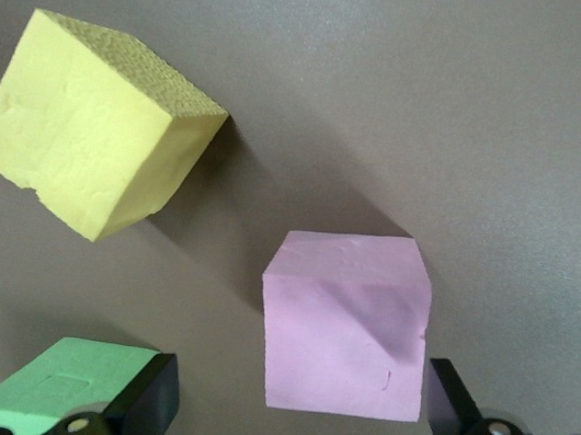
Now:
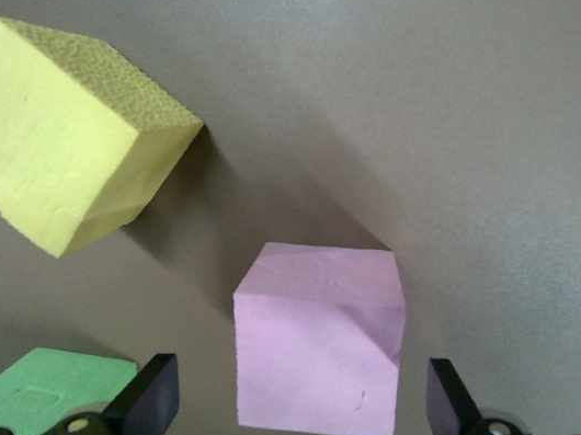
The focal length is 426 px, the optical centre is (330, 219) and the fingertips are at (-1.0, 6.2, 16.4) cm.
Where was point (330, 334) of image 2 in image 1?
[357, 314]
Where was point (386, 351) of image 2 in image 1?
[412, 331]
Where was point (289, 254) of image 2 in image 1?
[313, 241]
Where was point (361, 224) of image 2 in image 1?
[382, 211]
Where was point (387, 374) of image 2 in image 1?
[413, 354]
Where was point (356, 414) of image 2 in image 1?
[383, 395]
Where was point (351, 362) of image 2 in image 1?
[377, 342]
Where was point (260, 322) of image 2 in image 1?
[288, 302]
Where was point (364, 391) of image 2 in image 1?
[390, 371]
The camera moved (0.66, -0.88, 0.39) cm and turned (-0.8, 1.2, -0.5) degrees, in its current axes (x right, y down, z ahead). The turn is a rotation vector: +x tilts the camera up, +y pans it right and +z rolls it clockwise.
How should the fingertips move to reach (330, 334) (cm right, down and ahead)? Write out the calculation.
Same point in image 1: (357, 314)
Lens distortion: small
Corrected for the turn = (357, 314) rotated by (0.8, -1.2, 0.5) degrees = (347, 308)
Disparity in y = 308 - 334 = -26 px
Pixels from centre = 308 - 219 = 89 px
Depth = (focal length * move down - pixels from centre * move ahead) / disparity = (426 * (-0.88) - 89 * 0.39) / (-26) = (-374.88 - 34.71) / (-26) = -409.59 / (-26) = 15.8 cm
Right of the camera = (x - centre x) * depth / focal length = (330 - 330) * 15.8 / 426 = 0.0 cm
Down from the camera = (y - centre y) * depth / focal length = (334 - 219) * 15.8 / 426 = 4.3 cm
From the fingertips = (right, down, depth) - fingertips = (0.0, 4.3, 15.8) - (-1.0, 6.2, 16.4) = (1.0, -1.9, -0.6) cm
Would the fingertips close on that exact spot? no
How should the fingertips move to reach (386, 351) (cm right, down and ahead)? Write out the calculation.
Same point in image 1: (412, 331)
Lens distortion: small
Corrected for the turn = (412, 331) rotated by (0.8, -1.2, 0.5) degrees = (402, 325)
Disparity in y = 325 - 351 = -26 px
Pixels from centre = 325 - 219 = 106 px
Depth = (focal length * move down - pixels from centre * move ahead) / disparity = (426 * (-0.88) - 106 * 0.39) / (-26) = (-374.88 - 41.34) / (-26) = -416.22 / (-26) = 16.0 cm
Right of the camera = (x - centre x) * depth / focal length = (386 - 330) * 16.0 / 426 = 2.1 cm
Down from the camera = (y - centre y) * depth / focal length = (351 - 219) * 16.0 / 426 = 5.0 cm
From the fingertips = (right, down, depth) - fingertips = (2.1, 5.0, 16.0) - (-1.0, 6.2, 16.4) = (3.1, -1.2, -0.4) cm
Would the fingertips close on that exact spot? maybe
